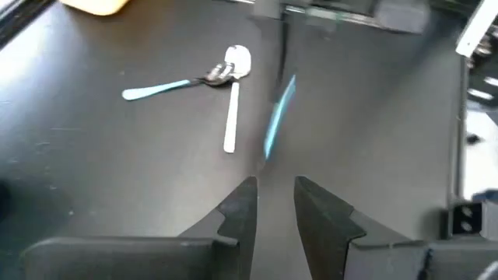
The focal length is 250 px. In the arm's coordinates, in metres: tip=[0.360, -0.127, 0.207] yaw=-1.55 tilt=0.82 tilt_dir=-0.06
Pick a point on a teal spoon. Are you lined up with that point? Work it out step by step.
Teal spoon: pixel (160, 88)
Where the gripper would land if lowered straight down: (245, 238)
Offset right in the picture ≈ -0.132 m
Offset up in the picture ≈ 0.212 m
Picture right, in the arm's axes = (cos(yaw), sin(yaw)) = (cos(-1.55), sin(-1.55)) = (0.021, -1.000)
Picture up, in the arm's axes = (-sin(yaw), cos(yaw)) = (1.000, 0.021)
Move = offset right * picture right + offset up * picture up = -0.132 * (0.021, -1.000) + 0.212 * (1.000, 0.021) = (0.209, 0.136) m
Target = tip + move = (0.360, -0.127) + (0.209, 0.136) = (0.569, 0.009) m
Distance to move = sqrt(0.209^2 + 0.136^2) = 0.249 m
Lined up (within 0.02 m)? 0.249 >= 0.02, so no
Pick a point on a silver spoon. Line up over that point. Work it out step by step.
Silver spoon: pixel (232, 105)
Where the gripper would land if lowered straight down: (245, 238)
Offset right in the picture ≈ -0.022 m
Offset up in the picture ≈ 0.185 m
Picture right, in the arm's axes = (cos(yaw), sin(yaw)) = (cos(-1.55), sin(-1.55)) = (0.021, -1.000)
Picture up, in the arm's axes = (-sin(yaw), cos(yaw)) = (1.000, 0.021)
Move = offset right * picture right + offset up * picture up = -0.022 * (0.021, -1.000) + 0.185 * (1.000, 0.021) = (0.185, 0.026) m
Target = tip + move = (0.360, -0.127) + (0.185, 0.026) = (0.545, -0.101) m
Distance to move = sqrt(0.185^2 + 0.026^2) = 0.187 m
Lined up to begin with (within 0.02 m)? 0.187 >= 0.02, so no
